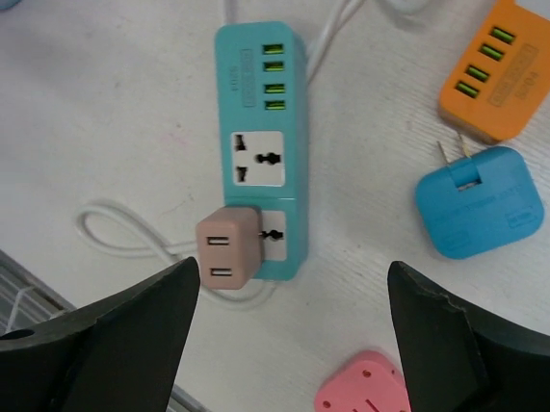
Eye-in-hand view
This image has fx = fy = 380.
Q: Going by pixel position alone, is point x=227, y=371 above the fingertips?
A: No.
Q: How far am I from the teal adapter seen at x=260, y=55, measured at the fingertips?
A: 5.4 in.
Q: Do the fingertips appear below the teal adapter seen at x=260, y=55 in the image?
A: Yes.
